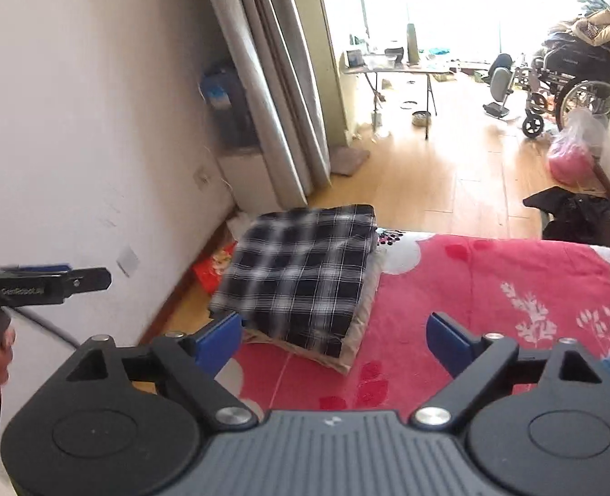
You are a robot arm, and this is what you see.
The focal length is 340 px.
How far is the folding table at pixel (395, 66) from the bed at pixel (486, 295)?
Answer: Around 1.50 meters
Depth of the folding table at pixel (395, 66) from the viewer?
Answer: Around 1.59 meters
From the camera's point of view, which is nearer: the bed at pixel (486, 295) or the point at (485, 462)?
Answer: The point at (485, 462)
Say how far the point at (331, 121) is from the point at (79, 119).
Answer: Around 1.32 meters
